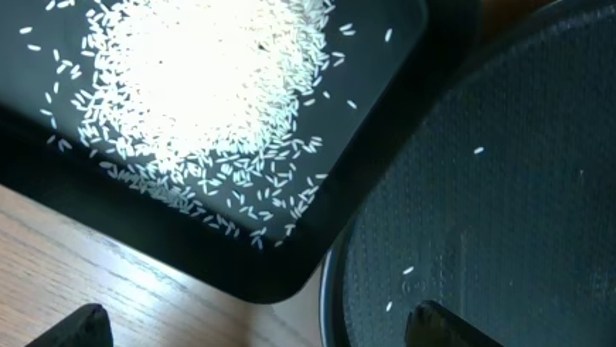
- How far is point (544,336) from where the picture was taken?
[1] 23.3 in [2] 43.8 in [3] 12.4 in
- 3
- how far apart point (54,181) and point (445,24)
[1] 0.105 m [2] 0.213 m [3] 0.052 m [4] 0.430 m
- 2
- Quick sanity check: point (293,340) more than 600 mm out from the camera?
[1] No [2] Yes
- 1
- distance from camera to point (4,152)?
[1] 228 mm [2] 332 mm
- 1
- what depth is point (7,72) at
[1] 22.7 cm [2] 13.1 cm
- 1
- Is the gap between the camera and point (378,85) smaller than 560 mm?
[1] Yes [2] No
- 1
